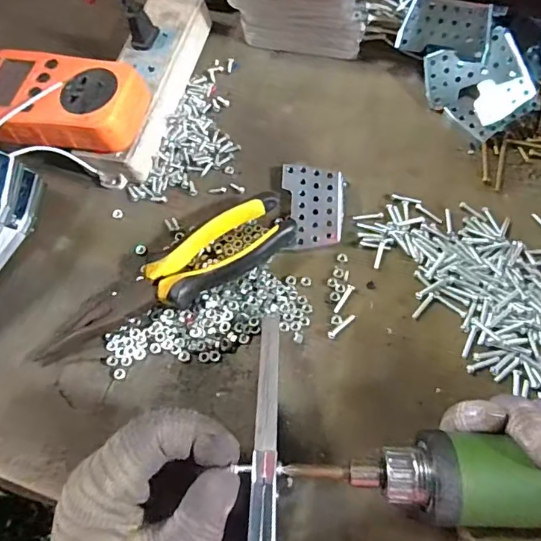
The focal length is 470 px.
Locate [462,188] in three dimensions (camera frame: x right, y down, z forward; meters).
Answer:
(0.149, -0.064, 0.354)

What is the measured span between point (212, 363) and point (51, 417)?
11.0 cm

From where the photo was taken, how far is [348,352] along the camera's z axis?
1.046ft

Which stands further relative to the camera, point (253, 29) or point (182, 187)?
point (253, 29)

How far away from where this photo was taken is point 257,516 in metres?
0.23

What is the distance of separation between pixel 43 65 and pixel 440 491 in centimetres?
37.5

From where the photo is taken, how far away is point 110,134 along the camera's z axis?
0.32 metres

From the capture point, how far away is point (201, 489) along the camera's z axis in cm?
22.9

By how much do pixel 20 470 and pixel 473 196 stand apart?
0.36 meters

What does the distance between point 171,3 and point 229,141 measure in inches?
5.42

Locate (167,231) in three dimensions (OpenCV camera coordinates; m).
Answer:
(-0.078, -0.031, 0.361)

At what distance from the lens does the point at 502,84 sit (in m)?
0.36

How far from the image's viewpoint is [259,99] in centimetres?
40.2

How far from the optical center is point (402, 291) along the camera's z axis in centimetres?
33.0

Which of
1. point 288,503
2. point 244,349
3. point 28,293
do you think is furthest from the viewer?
point 28,293

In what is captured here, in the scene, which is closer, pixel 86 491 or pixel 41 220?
pixel 86 491

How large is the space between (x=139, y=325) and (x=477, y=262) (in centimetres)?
24.2

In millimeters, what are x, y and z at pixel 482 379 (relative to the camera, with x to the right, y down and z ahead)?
(139, 70, 307)

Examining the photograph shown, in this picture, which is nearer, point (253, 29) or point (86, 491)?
point (86, 491)

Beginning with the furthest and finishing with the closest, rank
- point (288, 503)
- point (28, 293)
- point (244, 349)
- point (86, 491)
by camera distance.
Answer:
1. point (28, 293)
2. point (244, 349)
3. point (288, 503)
4. point (86, 491)

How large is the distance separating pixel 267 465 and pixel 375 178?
229 millimetres

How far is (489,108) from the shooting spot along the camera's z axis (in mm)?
364

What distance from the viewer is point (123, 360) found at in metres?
0.33
